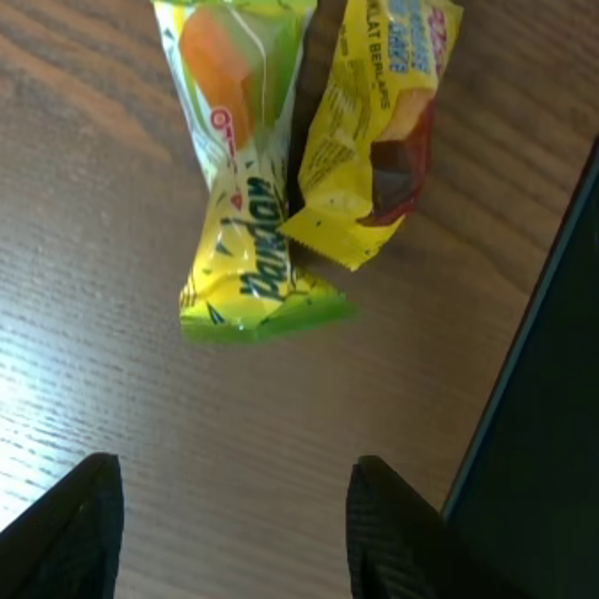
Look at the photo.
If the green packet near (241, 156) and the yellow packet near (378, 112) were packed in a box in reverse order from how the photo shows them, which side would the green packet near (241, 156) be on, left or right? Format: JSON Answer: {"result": "right"}
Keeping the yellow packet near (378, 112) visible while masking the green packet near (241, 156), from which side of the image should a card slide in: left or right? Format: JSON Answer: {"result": "left"}
